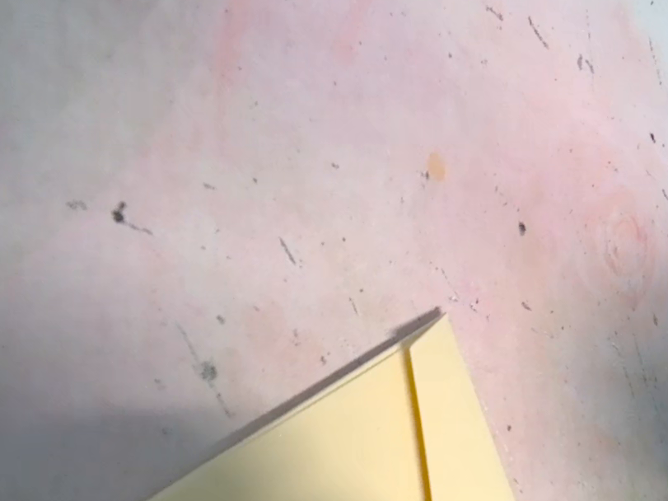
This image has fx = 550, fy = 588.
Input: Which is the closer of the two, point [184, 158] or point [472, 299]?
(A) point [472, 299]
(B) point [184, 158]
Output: (B)
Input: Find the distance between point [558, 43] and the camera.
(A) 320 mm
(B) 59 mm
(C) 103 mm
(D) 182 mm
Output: (D)
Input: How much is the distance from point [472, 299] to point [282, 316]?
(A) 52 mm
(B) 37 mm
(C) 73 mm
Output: (A)
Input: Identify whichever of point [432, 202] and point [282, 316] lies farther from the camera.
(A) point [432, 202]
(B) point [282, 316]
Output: (A)
